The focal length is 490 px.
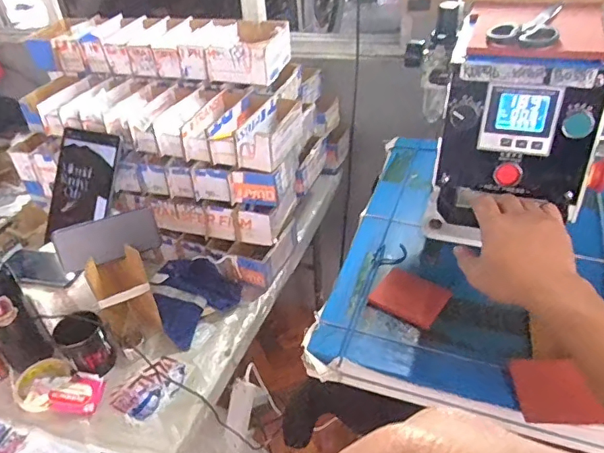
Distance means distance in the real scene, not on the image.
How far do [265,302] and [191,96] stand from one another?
48.4 cm

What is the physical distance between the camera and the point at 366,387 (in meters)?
0.66

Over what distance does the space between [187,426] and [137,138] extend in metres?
0.59

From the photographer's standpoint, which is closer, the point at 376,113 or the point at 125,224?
the point at 125,224

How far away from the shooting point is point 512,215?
1.726 feet

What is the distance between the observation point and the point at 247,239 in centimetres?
103.2

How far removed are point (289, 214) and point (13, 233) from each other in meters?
0.62

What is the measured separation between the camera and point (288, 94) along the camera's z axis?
43.79 inches

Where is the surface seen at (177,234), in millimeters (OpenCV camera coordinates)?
(-282, 18, 1088)

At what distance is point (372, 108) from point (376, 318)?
2.720ft

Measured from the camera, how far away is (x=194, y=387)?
85.2 cm

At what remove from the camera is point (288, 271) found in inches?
43.95

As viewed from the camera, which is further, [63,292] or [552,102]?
[63,292]

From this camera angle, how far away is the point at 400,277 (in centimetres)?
75.3

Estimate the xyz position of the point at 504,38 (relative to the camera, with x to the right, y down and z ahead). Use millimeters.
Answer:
(225, -210, 565)

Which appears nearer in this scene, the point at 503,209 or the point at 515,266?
the point at 515,266

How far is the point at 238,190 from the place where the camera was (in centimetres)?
98.3

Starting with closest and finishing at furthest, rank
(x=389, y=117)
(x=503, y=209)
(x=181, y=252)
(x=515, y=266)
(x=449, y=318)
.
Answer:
(x=515, y=266) < (x=503, y=209) < (x=449, y=318) < (x=181, y=252) < (x=389, y=117)

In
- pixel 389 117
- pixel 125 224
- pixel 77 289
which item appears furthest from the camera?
pixel 389 117

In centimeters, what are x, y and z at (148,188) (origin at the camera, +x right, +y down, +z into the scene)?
(-33.5, -8.2, 104.9)

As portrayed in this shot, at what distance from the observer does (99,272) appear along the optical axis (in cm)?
85.6

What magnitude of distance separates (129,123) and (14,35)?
4.067ft

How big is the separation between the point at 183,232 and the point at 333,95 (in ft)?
2.07
